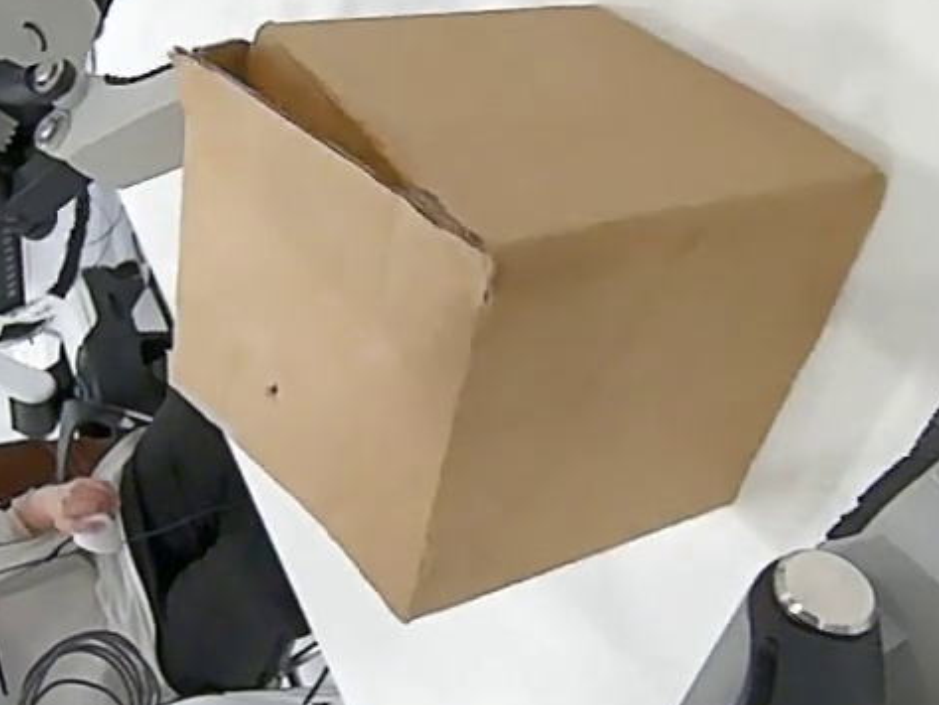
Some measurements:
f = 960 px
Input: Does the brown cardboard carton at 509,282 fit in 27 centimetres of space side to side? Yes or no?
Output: Yes
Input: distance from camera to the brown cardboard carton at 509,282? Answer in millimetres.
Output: 126 millimetres
